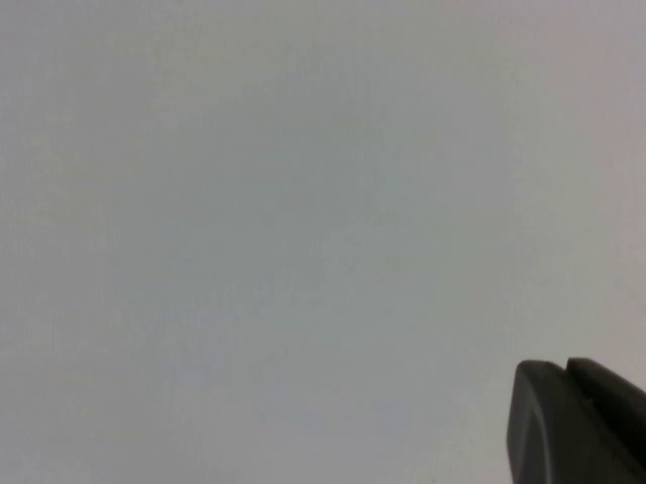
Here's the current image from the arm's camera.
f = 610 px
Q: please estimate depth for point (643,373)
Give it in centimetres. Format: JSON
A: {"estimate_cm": 37.6}
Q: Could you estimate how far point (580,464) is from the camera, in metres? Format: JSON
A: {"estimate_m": 0.076}
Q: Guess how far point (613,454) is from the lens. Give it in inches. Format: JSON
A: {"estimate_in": 3.1}
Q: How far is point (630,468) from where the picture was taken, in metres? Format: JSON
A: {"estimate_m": 0.075}
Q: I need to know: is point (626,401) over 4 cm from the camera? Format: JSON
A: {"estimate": true}
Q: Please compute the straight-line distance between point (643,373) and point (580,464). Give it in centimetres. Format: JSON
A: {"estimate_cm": 34.7}
